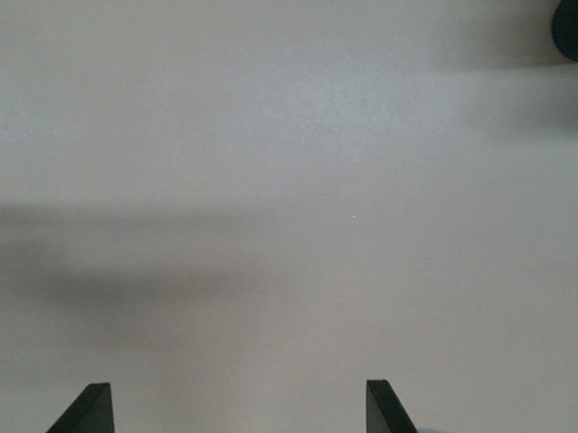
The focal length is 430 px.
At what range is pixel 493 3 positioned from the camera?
580 millimetres

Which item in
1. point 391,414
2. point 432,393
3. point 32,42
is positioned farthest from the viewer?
point 432,393

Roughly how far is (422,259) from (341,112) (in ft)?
0.79

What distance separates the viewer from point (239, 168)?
23.43 inches

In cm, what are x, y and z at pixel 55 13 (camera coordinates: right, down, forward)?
(-30.4, -26.4, 55.1)

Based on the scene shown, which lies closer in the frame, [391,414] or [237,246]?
[391,414]

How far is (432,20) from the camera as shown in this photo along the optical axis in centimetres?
57.9

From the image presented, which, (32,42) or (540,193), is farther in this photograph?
(540,193)

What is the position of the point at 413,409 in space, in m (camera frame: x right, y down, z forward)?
(0.194, 0.300, 0.666)

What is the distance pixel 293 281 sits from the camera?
624 millimetres

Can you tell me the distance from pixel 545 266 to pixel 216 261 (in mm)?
478

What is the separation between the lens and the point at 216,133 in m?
0.59

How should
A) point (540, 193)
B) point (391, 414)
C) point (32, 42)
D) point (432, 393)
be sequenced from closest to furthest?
point (391, 414), point (32, 42), point (540, 193), point (432, 393)

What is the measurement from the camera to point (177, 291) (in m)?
0.62

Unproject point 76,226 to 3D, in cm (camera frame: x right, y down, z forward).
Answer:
(-30.2, 1.4, 59.5)

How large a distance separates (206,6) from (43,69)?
0.23m

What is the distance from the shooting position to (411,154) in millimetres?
605

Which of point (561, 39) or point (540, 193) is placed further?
point (540, 193)

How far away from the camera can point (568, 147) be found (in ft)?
2.02

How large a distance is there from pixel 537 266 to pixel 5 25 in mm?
806

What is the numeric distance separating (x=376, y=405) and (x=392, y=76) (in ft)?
1.72

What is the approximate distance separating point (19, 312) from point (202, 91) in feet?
1.38

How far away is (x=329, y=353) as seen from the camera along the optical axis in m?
0.64
